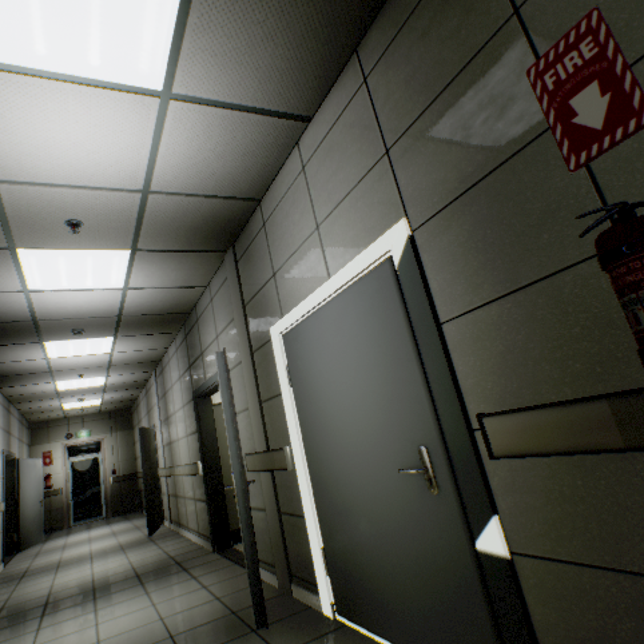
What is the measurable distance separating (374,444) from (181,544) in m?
5.71

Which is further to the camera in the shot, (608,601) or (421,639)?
(421,639)

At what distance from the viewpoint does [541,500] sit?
1699 millimetres

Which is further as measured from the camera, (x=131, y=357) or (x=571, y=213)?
(x=131, y=357)

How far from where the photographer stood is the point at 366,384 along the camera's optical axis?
2582 millimetres

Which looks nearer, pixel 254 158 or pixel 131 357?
pixel 254 158

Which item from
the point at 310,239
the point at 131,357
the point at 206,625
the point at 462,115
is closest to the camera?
the point at 462,115

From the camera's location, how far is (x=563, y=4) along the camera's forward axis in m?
1.49

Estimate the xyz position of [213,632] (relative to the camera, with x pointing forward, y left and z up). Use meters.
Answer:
(3.22, 0.82, -2.31)

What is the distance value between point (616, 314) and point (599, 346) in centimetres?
12

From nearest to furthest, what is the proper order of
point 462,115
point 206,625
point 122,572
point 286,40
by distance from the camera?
point 462,115, point 286,40, point 206,625, point 122,572

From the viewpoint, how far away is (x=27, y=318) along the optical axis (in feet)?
16.7

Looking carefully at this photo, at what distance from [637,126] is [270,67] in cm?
187

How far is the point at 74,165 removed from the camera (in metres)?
2.77

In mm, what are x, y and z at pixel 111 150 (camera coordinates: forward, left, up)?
(2728, 1412, 1152)

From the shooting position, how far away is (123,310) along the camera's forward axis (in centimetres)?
555

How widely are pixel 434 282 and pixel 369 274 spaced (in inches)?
19.5

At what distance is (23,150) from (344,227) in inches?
82.2

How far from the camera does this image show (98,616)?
4061 millimetres

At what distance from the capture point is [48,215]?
323 cm

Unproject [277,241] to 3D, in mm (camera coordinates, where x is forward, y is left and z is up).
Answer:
(3546, 386, 685)

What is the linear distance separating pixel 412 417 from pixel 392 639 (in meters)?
1.35

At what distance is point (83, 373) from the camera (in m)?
8.34
